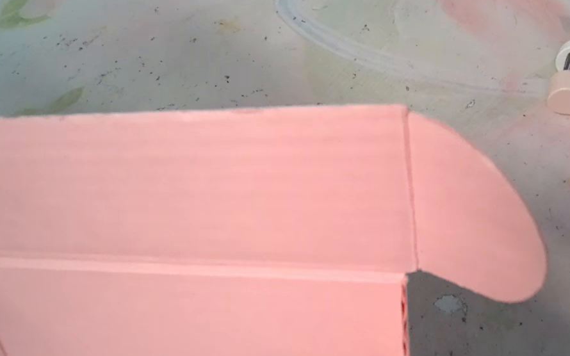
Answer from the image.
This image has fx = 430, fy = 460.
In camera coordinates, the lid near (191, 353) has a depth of 0.142 m.
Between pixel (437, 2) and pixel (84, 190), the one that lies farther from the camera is pixel (437, 2).
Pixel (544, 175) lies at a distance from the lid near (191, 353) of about 0.218 m.
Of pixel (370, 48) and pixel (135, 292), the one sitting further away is pixel (370, 48).
